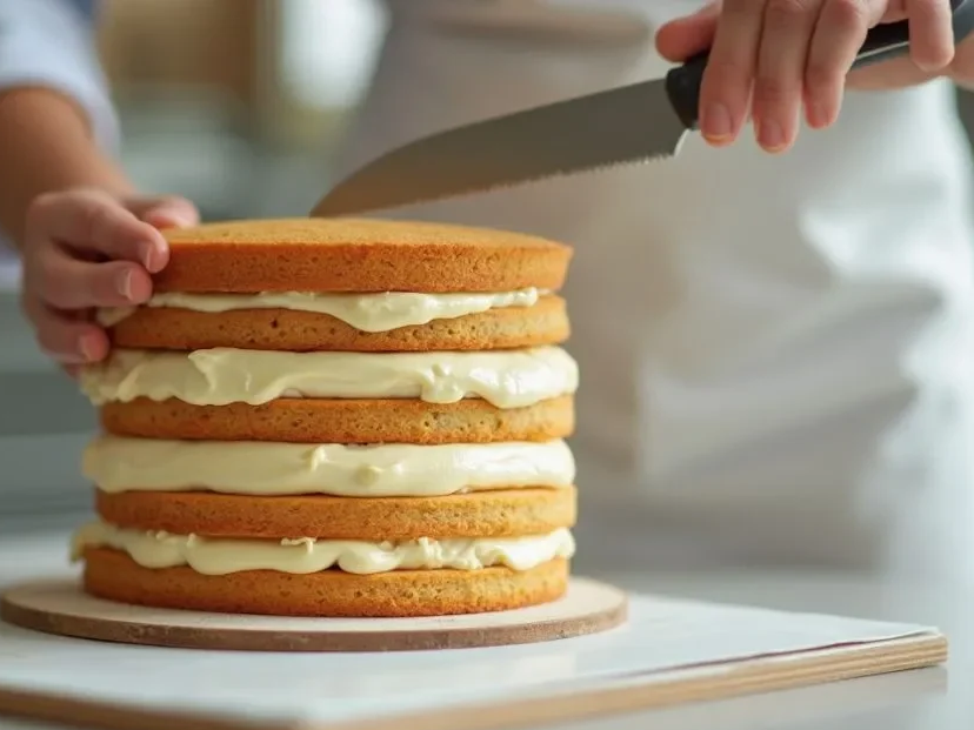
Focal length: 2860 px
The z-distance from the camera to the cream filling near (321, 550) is 106.4 centimetres.
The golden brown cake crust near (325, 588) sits 106.4 centimetres from the camera.
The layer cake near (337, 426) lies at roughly 106.4 centimetres from the camera.
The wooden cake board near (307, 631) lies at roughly 102.6 centimetres from the camera.
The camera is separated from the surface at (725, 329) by 134.8 centimetres.
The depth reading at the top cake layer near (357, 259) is 106.1 centimetres.
